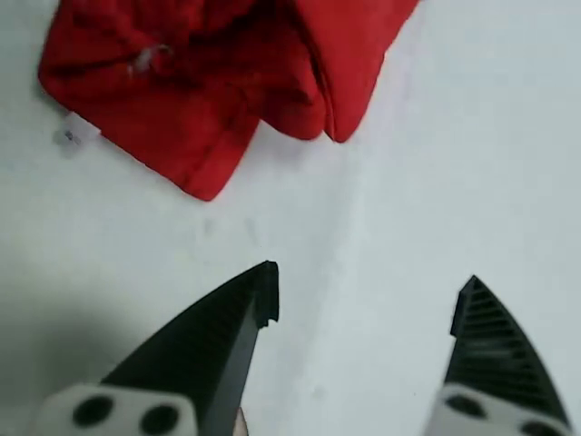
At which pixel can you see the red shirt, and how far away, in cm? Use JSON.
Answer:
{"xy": [227, 72], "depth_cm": 19.4}

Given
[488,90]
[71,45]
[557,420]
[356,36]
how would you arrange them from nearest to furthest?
1. [557,420]
2. [356,36]
3. [71,45]
4. [488,90]

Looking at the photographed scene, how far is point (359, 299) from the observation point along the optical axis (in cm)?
24.5

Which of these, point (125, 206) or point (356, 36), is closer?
point (356, 36)

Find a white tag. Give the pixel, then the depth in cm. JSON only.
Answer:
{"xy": [68, 136], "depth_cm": 20.8}

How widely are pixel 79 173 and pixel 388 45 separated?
6.58 inches

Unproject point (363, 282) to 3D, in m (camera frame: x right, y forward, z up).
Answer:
(0.038, 0.243, -0.038)

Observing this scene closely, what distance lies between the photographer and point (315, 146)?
0.742 feet

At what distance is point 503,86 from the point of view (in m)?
0.235

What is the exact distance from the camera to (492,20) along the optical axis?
8.95 inches

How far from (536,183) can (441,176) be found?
0.061 metres

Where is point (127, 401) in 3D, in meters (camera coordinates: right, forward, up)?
(-0.031, 0.075, -0.033)

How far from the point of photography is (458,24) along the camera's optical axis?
0.739 ft

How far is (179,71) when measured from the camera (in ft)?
0.673

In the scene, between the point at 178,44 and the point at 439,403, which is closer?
the point at 439,403

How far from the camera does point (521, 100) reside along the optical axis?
0.238 m

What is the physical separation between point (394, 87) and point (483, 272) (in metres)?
0.125

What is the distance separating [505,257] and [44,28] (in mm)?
281

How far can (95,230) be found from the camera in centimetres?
21.8
